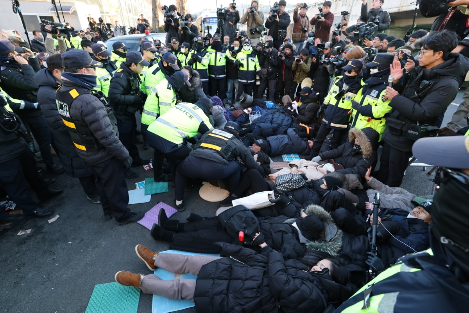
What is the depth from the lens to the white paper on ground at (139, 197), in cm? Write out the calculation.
Edges: (128, 197), (151, 194)
True size parallel to the image plane: about 34.1 cm
Size in pixels = sqrt((151 - 128)^2 + (197 - 194)^2) = 23 px
Focal length: about 240 px
Distance from the camera = focal length * true size / size in pixels = 240 * 34.1 / 23 = 355.8 cm
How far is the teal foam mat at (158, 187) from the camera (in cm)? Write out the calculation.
Edges: (144, 186), (168, 186)
True size parallel to the image plane: about 38.2 cm
Size in pixels = 168 - 144 = 24 px
Distance from the camera = focal length * true size / size in pixels = 240 * 38.2 / 24 = 382.0 cm
